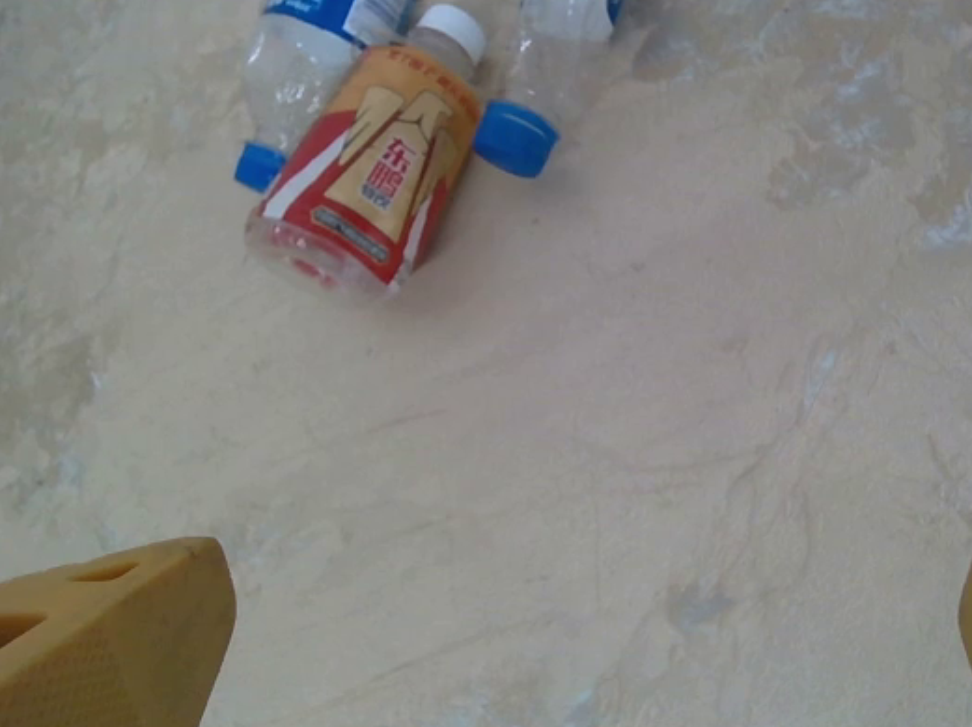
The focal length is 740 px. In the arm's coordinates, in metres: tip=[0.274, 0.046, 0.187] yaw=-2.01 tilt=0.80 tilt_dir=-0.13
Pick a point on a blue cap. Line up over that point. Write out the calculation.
Blue cap: at (517, 140)
Where the gripper would land: (751, 543)
Gap right in the image ≈ -0.073 m
Gap up in the image ≈ 0.147 m
Image right, in the arm's axes = (cos(yaw), sin(yaw)) = (cos(-2.01), sin(-2.01)) = (-0.425, -0.905)
Image up, in the arm's axes = (-sin(yaw), cos(yaw)) = (0.905, -0.425)
Move = gap right × image right + gap up × image up = -0.073 × (-0.425, -0.905) + 0.147 × (0.905, -0.425) = (0.164, 0.004) m
Goal = tip + move = (0.274, 0.046) + (0.164, 0.004) = (0.438, 0.050) m
Length of the move = √(0.164² + 0.004²) = 0.164 m
Lined up before the move (within 0.02 m)? 0.164 ≥ 0.02, so no
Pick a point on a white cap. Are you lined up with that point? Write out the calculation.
White cap: at (454, 30)
Where the gripper would land: (751, 543)
Gap right in the image ≈ -0.108 m
Gap up in the image ≈ 0.209 m
Image right, in the arm's axes = (cos(yaw), sin(yaw)) = (cos(-2.01), sin(-2.01)) = (-0.425, -0.905)
Image up, in the arm's axes = (-sin(yaw), cos(yaw)) = (0.905, -0.425)
Move = gap right × image right + gap up × image up = -0.108 × (-0.425, -0.905) + 0.209 × (0.905, -0.425) = (0.235, 0.009) m
Goal = tip + move = (0.274, 0.046) + (0.235, 0.009) = (0.509, 0.055) m
Length of the move = √(0.235² + 0.009²) = 0.235 m
Lined up (within 0.02 m)? 0.235 ≥ 0.02, so no
